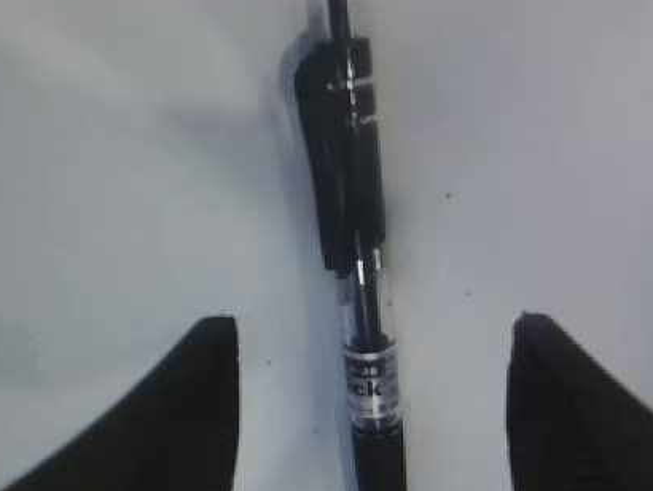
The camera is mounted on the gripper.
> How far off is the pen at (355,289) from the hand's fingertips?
1.8 inches
